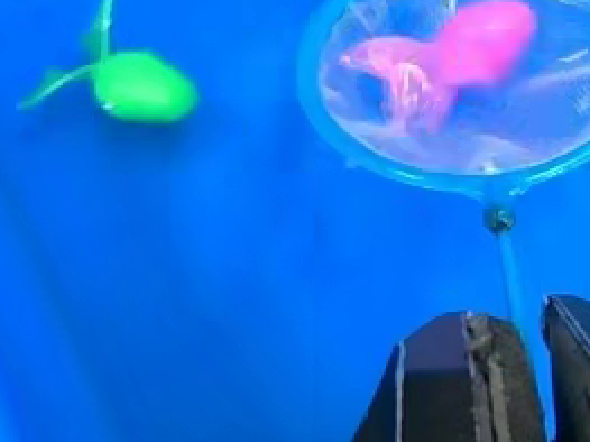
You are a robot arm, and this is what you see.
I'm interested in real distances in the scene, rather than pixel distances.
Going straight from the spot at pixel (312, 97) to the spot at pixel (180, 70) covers 6.1 cm.
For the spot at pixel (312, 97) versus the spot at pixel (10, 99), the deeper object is the spot at pixel (10, 99).
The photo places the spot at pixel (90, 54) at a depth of 22.8 cm.
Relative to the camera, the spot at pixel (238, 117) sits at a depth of 21.6 cm.
